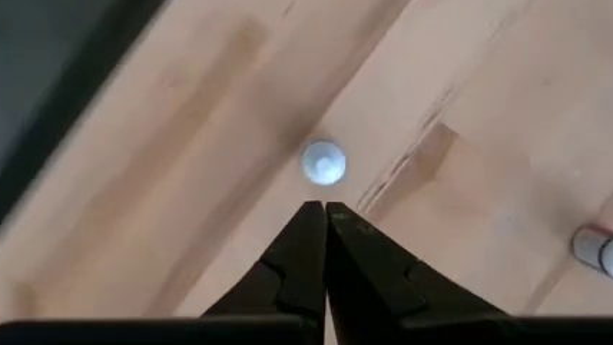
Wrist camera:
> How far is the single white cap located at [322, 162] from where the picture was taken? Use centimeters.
~19.5 cm
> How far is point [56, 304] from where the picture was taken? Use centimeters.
~22.3 cm
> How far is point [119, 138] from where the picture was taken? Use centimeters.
~21.7 cm
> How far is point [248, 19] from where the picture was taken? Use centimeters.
~21.3 cm
